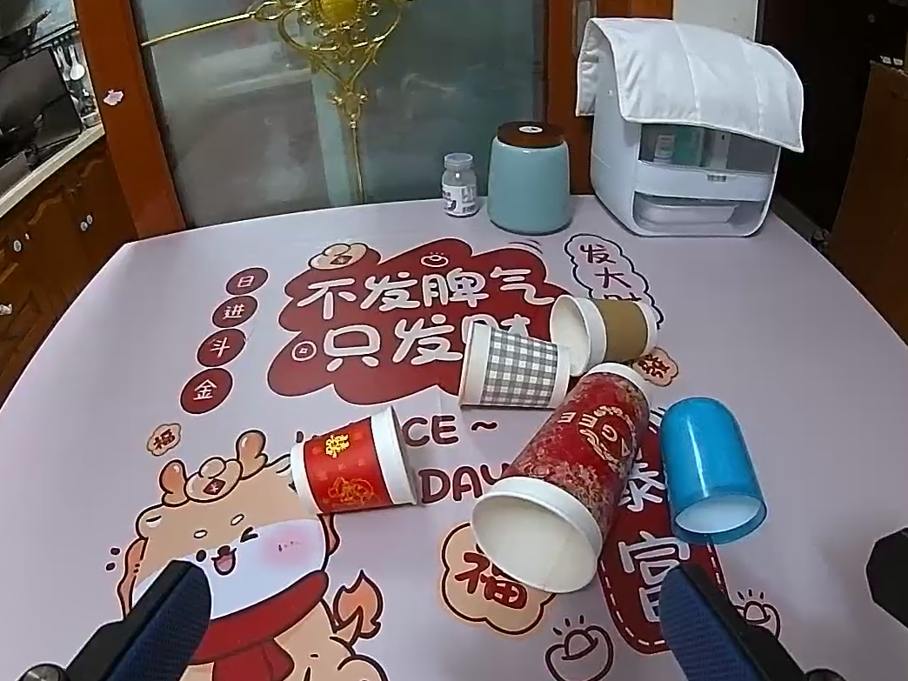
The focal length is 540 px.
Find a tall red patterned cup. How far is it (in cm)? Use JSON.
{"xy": [516, 526], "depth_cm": 35.3}
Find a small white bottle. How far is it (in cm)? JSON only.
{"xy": [457, 181], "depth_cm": 69.5}
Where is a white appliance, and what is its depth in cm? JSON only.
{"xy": [694, 110], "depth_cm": 51.1}
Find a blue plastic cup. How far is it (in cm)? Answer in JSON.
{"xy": [714, 491], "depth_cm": 32.0}
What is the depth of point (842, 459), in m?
0.39
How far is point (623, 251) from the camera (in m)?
0.65
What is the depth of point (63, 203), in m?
1.50
